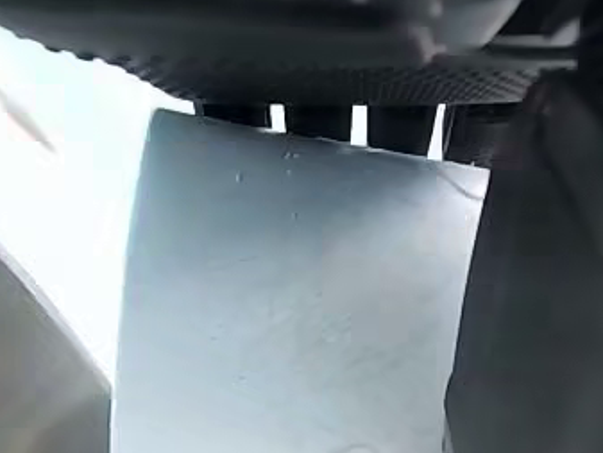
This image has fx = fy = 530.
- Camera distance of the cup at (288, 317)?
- 83 mm
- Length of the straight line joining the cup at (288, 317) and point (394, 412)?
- 23 mm
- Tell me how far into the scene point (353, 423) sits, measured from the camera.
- 82 mm
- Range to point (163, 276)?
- 82 mm
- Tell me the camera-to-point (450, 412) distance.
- 70 mm
